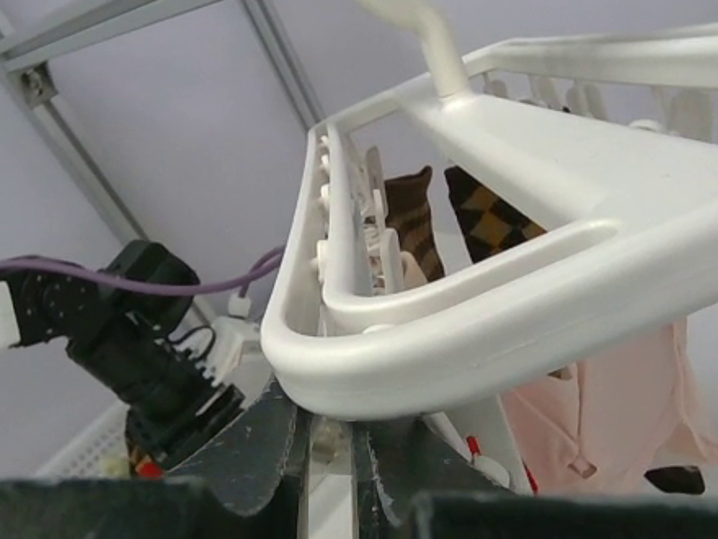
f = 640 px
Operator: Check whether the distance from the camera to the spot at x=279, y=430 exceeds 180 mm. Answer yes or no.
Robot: No.
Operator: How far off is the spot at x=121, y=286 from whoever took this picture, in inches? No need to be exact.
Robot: 20 in.
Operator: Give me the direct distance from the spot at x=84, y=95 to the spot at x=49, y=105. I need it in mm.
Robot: 65 mm.
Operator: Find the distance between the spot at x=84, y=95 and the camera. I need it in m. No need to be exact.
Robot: 0.73 m.
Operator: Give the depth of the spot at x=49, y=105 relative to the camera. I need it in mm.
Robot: 675 mm.
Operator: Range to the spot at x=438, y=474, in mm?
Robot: 78 mm.
